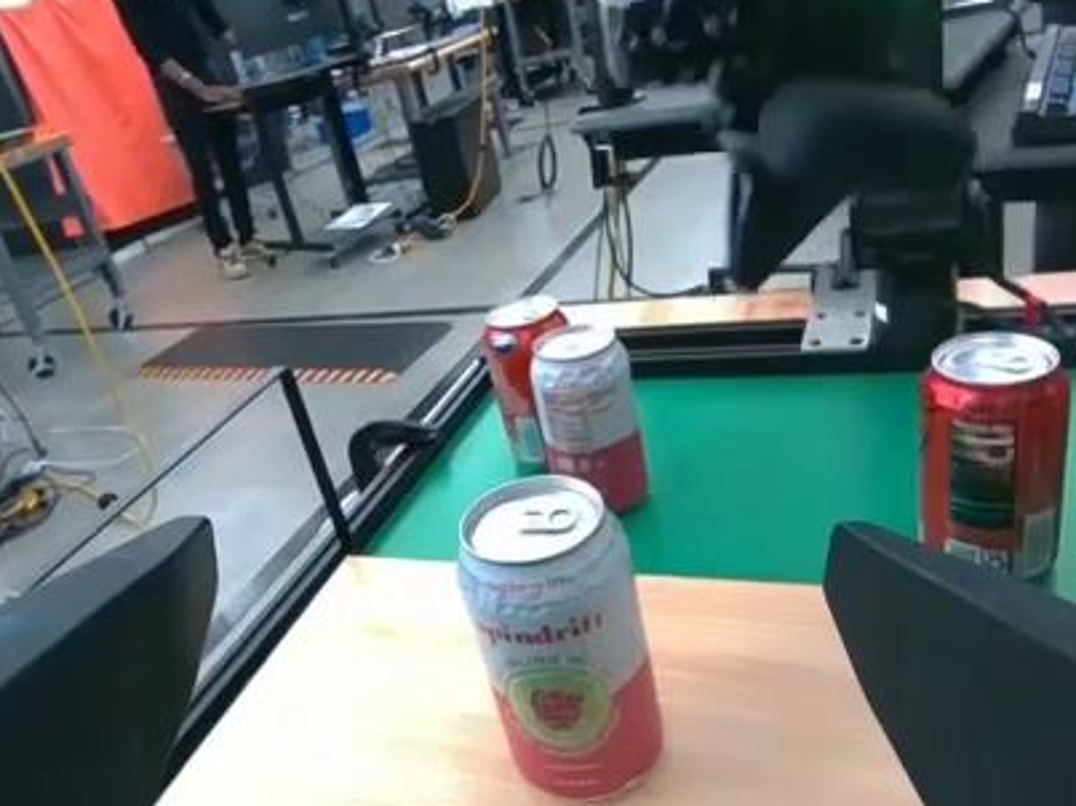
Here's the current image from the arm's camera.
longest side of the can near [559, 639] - 5 inches
